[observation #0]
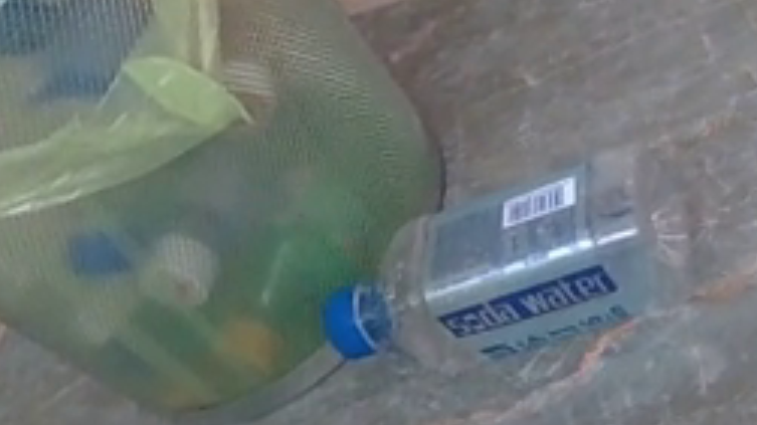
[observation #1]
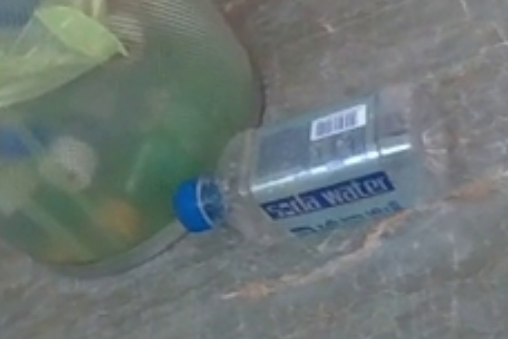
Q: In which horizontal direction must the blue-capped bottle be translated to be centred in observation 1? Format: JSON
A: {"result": "left"}
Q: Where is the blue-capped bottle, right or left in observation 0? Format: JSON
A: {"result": "right"}
